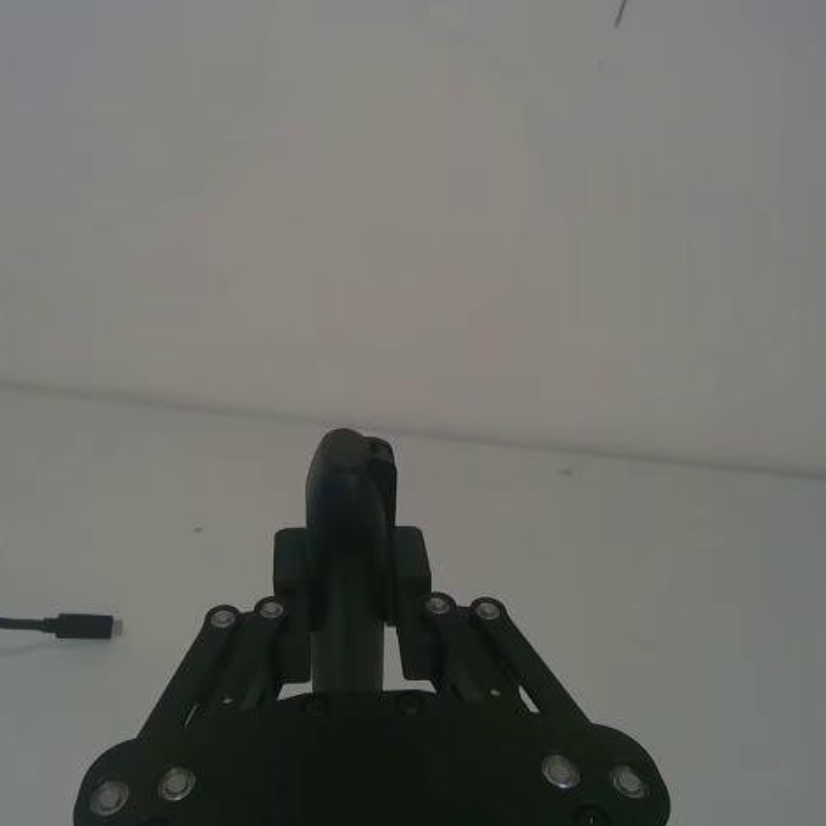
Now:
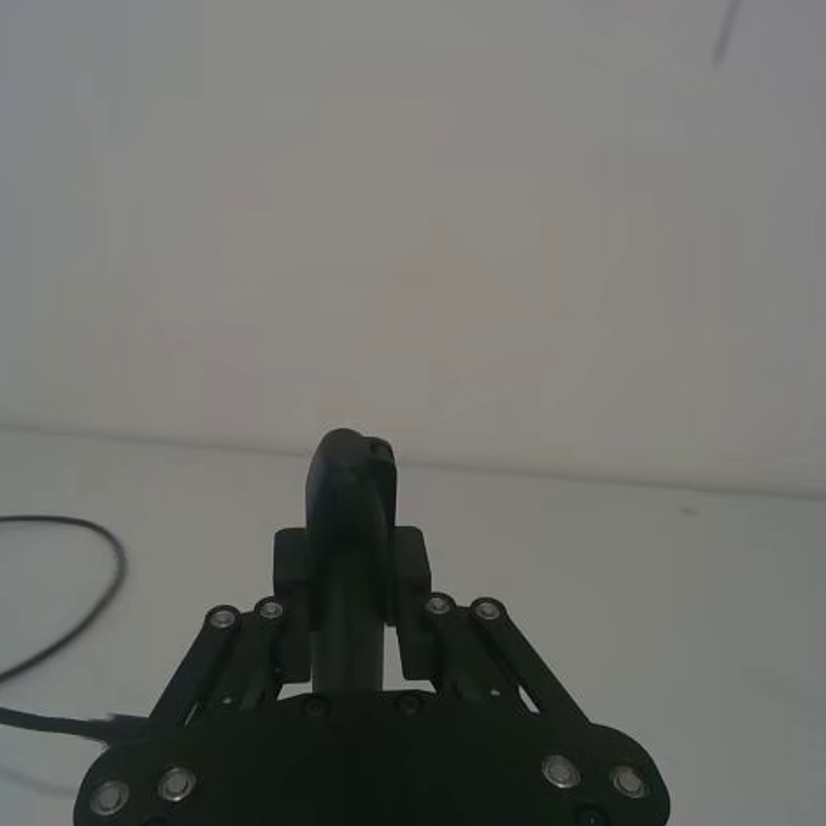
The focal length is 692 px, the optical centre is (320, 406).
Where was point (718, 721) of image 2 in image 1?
[615, 675]
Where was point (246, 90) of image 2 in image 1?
[171, 21]
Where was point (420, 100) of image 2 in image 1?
[353, 46]
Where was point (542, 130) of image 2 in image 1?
[475, 86]
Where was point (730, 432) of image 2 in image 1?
[643, 402]
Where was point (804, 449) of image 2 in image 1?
[709, 421]
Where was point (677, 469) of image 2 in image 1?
[592, 437]
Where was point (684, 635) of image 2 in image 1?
[589, 594]
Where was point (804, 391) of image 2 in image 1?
[712, 364]
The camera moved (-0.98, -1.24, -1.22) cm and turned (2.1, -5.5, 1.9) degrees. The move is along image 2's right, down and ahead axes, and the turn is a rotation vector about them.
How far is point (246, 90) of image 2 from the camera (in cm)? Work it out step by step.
In image 1: (171, 21)
Lens distortion: small
Corrected for the turn = (171, 21) rotated by (-2.1, 5.5, -1.9) degrees = (230, 63)
Parallax in y = 63 - 90 = -27 px
Pixels from centre = 63 - 406 = -343 px
Depth = (focal length × move down - pixels from centre × move ahead) / parallax = (692 × (-1.24) - (-343) × (-1.22)) / (-27) = (-858.08 - 418.46) / (-27) = -1276.54 / (-27) = 47.3 cm
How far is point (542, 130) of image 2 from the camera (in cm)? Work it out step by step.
In image 1: (475, 86)
Lens distortion: small
Corrected for the turn = (475, 86) rotated by (-2.1, 5.5, -1.9) degrees = (533, 102)
Parallax in y = 102 - 130 = -28 px
Pixels from centre = 102 - 406 = -304 px
Depth = (focal length × move down - pixels from centre × move ahead) / parallax = (692 × (-1.24) - (-304) × (-1.22)) / (-28) = (-858.08 - 370.88) / (-28) = -1228.96 / (-28) = 43.9 cm
